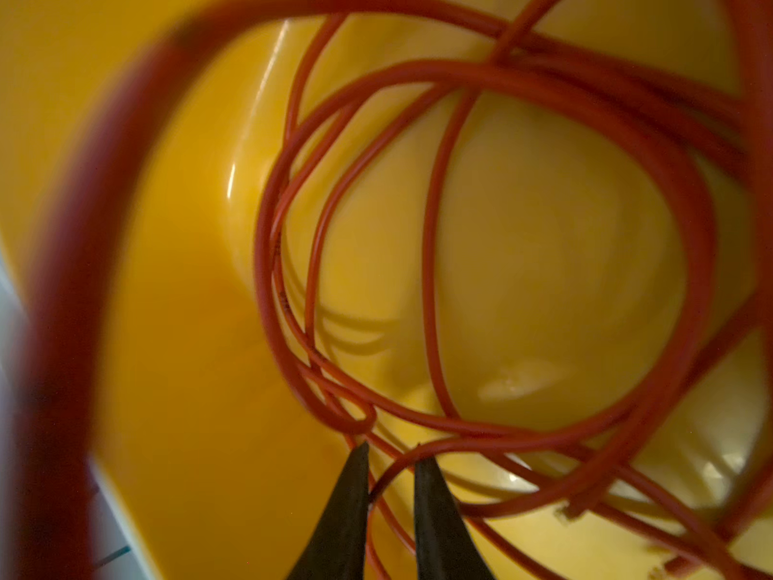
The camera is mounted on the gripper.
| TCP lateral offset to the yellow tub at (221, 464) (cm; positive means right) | -5.0 |
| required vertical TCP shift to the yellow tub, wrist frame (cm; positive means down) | 0.4 |
